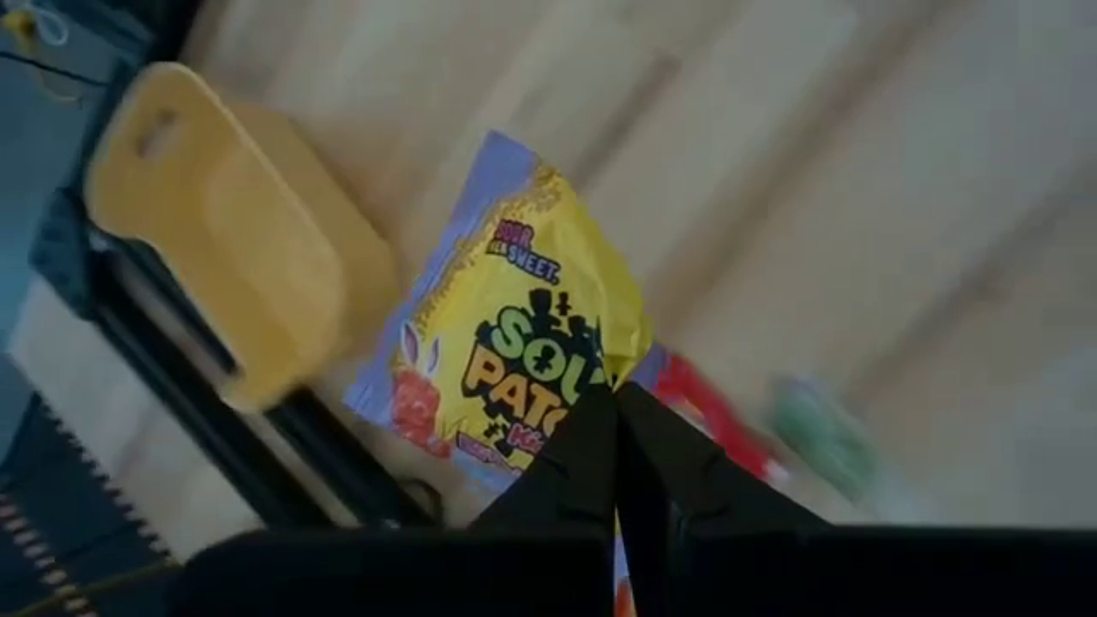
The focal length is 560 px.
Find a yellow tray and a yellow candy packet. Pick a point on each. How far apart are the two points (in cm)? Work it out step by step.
Yellow tray: at (211, 185), depth: about 31.1 cm
Yellow candy packet: at (516, 328), depth: about 10.9 cm
Gap across the image: about 20.0 cm
Depth gap = 31.1 - 10.9 = 20.2 cm
Straight-line distance = sqrt(gap across the image^2 + depth gap^2) = sqrt(20.0^2 + 20.2^2) = 28.4 cm
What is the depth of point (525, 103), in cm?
25.8
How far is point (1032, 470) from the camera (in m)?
0.21
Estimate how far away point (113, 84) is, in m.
0.31
